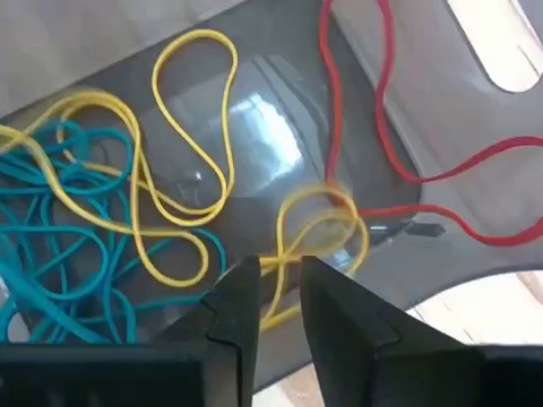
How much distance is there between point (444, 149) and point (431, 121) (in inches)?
0.54

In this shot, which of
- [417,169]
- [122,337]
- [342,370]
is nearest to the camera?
[342,370]

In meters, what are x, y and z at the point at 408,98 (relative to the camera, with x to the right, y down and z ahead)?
(0.061, -0.047, 0.168)

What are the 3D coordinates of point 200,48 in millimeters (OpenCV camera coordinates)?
(-31, -67, 157)

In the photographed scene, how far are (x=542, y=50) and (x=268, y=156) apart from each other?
0.138 meters

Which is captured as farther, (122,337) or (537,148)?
(537,148)

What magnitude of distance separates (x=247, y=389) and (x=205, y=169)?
0.100 meters

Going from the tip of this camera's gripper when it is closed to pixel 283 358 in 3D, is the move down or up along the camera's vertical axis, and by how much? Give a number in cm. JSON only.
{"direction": "down", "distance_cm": 4.6}

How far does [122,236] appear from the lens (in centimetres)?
14.5

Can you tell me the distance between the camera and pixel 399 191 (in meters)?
0.164

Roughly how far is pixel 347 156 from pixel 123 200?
9.6 centimetres

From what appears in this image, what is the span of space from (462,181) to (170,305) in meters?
0.138

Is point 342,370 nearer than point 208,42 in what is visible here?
Yes

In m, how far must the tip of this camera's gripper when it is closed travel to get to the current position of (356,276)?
0.061

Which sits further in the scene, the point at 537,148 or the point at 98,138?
the point at 537,148

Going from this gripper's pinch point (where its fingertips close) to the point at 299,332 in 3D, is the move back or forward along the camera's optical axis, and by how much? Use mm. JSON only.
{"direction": "forward", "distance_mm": 46}

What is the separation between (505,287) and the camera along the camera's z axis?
0.169 metres

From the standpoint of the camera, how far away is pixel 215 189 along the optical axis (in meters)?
0.154

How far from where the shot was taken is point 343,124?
162 mm

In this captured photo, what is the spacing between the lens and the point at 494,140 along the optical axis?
173 millimetres

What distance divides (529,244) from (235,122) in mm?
142

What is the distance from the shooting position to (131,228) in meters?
0.145

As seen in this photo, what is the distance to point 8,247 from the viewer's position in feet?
0.454

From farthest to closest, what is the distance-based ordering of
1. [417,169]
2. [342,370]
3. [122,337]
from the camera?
1. [417,169]
2. [122,337]
3. [342,370]

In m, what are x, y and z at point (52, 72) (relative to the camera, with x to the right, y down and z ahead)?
(-0.095, -0.056, 0.152)

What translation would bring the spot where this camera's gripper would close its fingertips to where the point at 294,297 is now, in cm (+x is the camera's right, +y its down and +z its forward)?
(0.7, 2.0, 4.6)

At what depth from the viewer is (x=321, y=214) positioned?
15.9 centimetres
